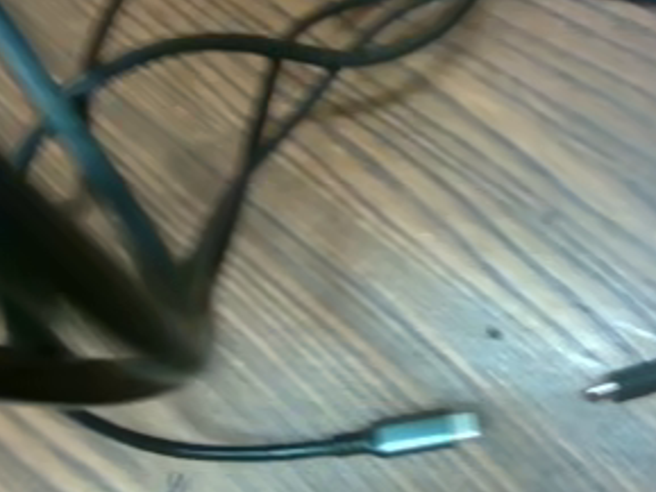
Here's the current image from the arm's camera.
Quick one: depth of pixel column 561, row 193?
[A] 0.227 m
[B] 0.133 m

[A]

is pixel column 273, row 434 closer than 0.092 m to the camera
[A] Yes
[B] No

[B]

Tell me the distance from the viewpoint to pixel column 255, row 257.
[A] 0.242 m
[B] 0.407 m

[A]

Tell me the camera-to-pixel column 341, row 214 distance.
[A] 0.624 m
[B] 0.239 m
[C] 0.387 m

[B]

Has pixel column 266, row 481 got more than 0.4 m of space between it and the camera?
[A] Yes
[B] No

[B]

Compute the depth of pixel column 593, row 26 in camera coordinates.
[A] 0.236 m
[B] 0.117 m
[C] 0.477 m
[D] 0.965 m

[A]

